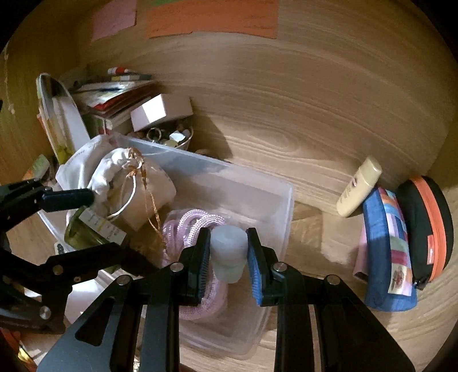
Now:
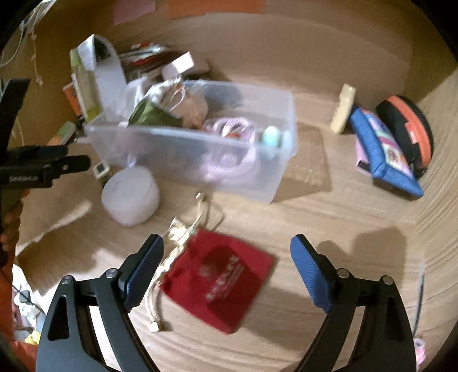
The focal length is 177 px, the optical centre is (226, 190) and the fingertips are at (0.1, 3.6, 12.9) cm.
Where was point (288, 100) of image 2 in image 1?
[285, 196]
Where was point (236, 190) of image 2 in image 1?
[194, 335]
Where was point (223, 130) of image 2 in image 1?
[188, 236]
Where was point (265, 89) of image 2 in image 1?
[256, 174]
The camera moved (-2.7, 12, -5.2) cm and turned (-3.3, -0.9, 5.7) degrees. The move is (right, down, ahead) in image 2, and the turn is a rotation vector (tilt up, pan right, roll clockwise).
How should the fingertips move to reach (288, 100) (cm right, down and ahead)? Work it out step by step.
Match in image 1: (285, 196)
Lens distortion: too large to triangulate
Depth by eye: about 22.6 cm
Right of the camera: about 9.1 cm
Down from the camera: about -13.3 cm
Offset = (right, down, depth) - fingertips = (9.1, -13.3, 22.6) - (0.1, 3.6, 12.9) = (9.0, -16.9, 9.7) cm
Between the fingers? no
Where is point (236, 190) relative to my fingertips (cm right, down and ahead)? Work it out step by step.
Match in image 1: (194, 335)
Lens distortion: too large to triangulate
Depth by eye: about 18.7 cm
Right of the camera = (x - centre x) * depth / focal length = (236 - 226) * 18.7 / 177 = 1.1 cm
Down from the camera = (y - centre y) * depth / focal length = (190 - 190) * 18.7 / 177 = 0.0 cm
Offset = (right, down, depth) - fingertips = (1.1, 0.0, 18.7) - (0.1, 3.6, 12.9) = (1.0, -3.6, 5.8) cm
Between the fingers? no
